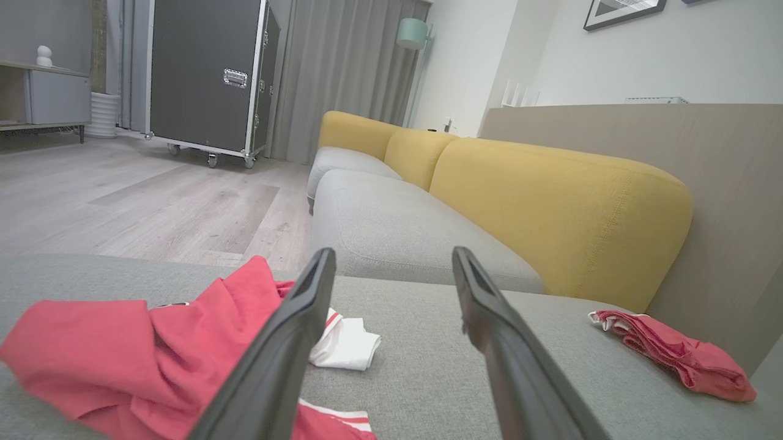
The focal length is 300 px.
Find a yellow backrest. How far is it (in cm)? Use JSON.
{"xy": [588, 212], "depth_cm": 73.7}
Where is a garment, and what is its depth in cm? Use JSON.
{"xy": [711, 373], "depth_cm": 34.5}
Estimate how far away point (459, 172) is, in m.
1.413
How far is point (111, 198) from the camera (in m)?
1.338
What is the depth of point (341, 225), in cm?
75.9
